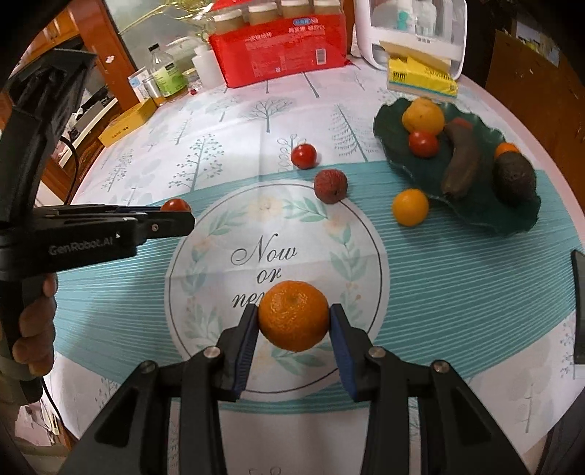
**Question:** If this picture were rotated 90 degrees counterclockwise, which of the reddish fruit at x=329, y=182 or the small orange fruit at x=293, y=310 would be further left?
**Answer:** the reddish fruit

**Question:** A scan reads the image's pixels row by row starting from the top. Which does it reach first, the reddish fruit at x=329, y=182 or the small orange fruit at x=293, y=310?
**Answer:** the reddish fruit

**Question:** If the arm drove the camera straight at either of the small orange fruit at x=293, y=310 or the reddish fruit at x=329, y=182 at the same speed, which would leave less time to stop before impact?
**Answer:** the small orange fruit

